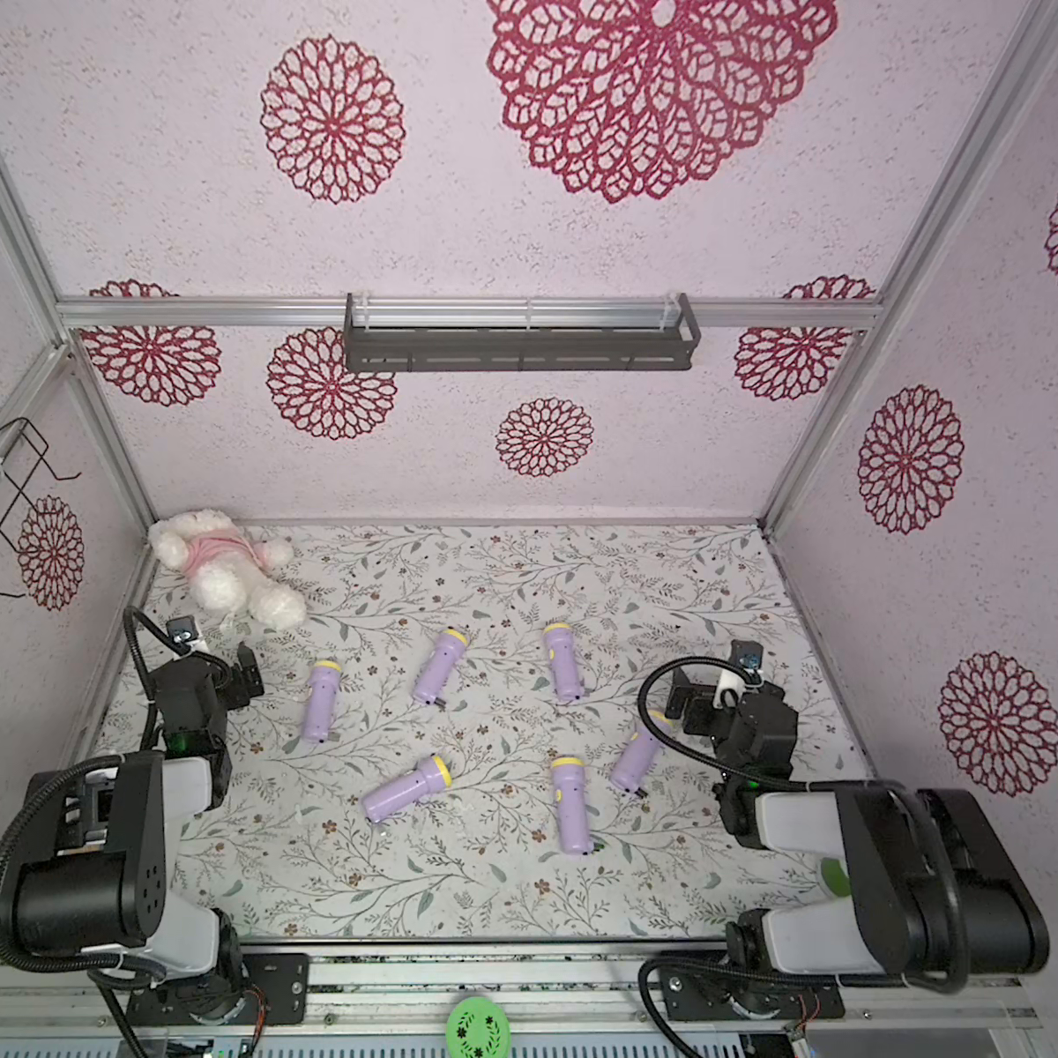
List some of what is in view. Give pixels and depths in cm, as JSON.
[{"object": "purple flashlight", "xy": [559, 638], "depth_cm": 104.5}, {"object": "purple flashlight", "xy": [436, 775], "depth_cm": 88.6}, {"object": "green tape roll front", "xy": [476, 1026], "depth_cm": 69.1}]
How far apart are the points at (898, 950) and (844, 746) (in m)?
0.577
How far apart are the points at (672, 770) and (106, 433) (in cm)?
102.8
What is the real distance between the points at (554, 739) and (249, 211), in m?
0.833
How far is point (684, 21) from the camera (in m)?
0.710
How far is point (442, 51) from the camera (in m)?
0.727
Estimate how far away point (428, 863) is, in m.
0.848
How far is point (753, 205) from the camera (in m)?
0.856
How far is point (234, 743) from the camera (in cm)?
95.3
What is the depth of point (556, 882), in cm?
83.2
